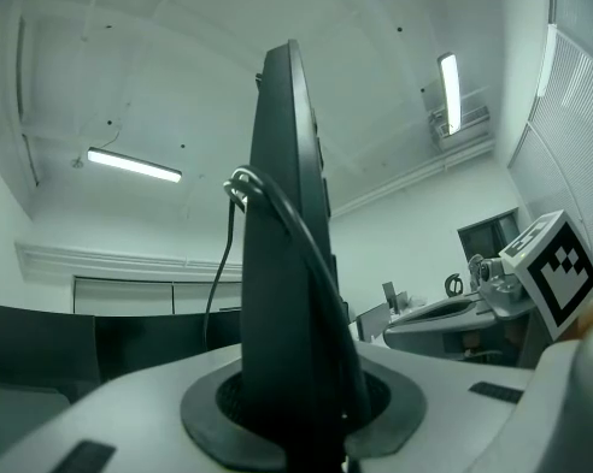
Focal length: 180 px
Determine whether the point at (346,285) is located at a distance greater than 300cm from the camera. Yes
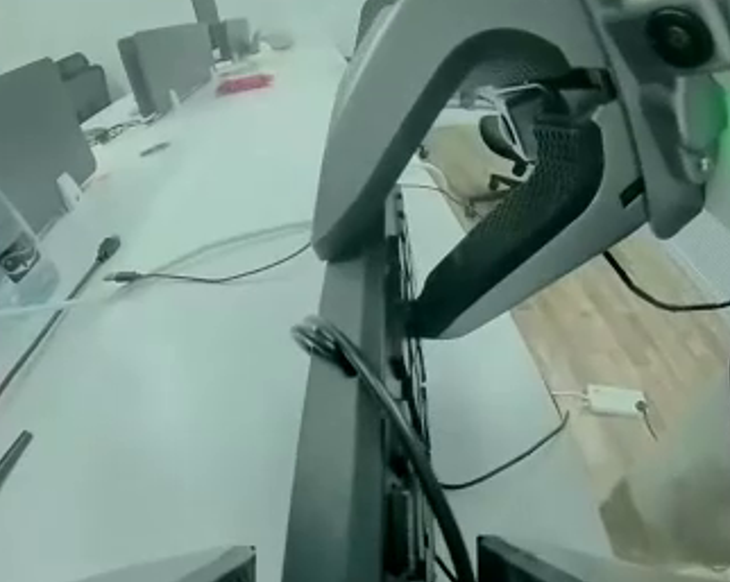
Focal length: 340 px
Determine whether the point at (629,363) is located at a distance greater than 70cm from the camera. Yes
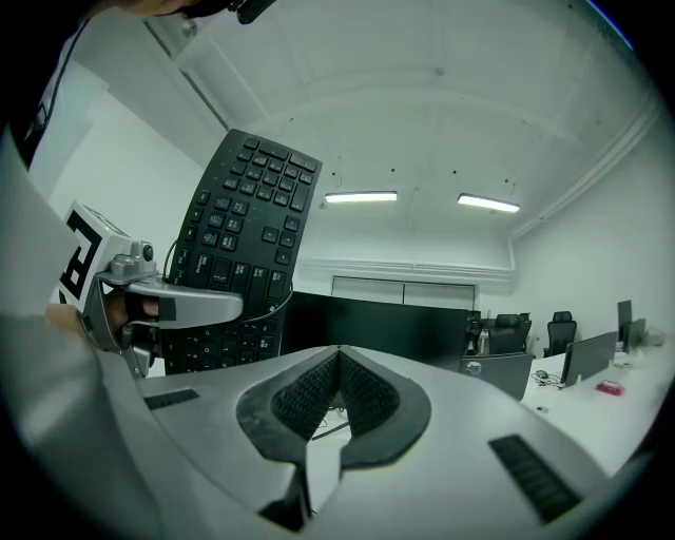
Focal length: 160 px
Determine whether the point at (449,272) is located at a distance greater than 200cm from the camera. Yes
